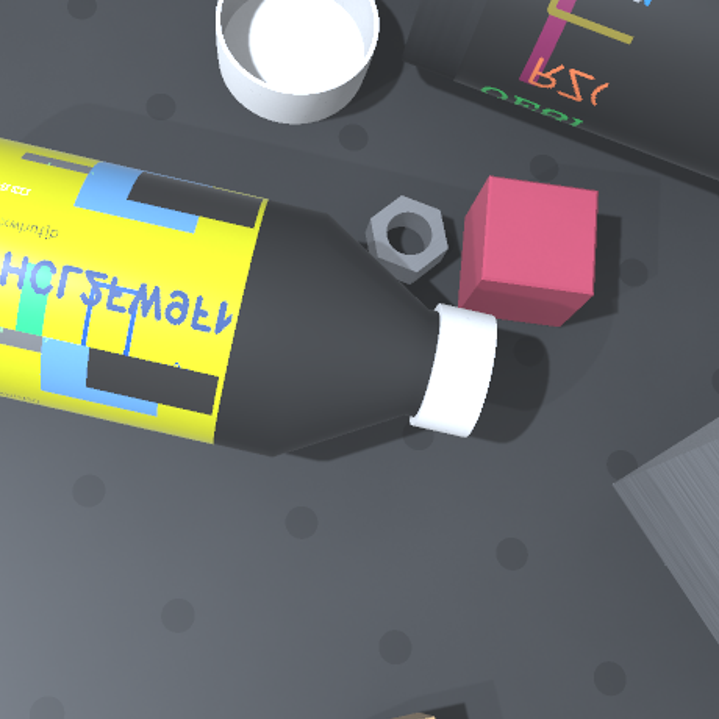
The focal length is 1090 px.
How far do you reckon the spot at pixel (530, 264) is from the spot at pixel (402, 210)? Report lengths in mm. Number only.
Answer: 40
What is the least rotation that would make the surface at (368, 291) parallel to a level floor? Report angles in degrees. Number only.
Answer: 35
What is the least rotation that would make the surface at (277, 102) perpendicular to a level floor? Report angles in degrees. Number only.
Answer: 2
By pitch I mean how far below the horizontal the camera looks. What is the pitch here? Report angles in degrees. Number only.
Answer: 73
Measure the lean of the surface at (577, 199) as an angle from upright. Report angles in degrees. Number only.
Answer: 90
